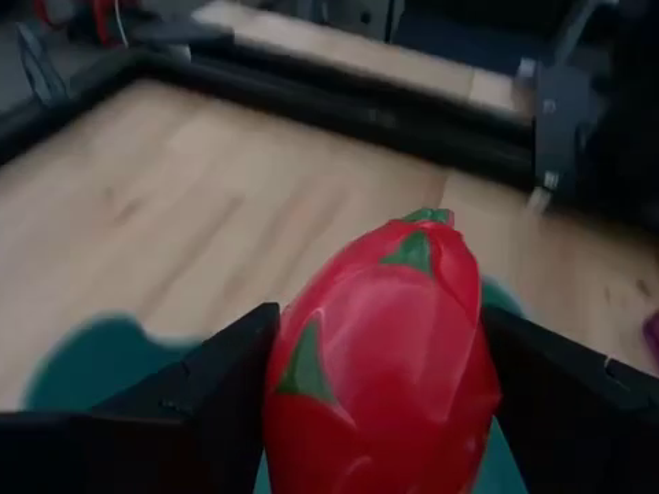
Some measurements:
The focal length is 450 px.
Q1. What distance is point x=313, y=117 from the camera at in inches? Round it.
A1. 13 inches

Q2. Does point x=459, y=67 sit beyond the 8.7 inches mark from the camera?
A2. Yes

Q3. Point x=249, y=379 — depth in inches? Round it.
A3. 3 inches

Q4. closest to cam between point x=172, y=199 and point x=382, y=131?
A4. Point x=172, y=199

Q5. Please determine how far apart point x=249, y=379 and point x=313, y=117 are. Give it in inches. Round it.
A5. 11 inches

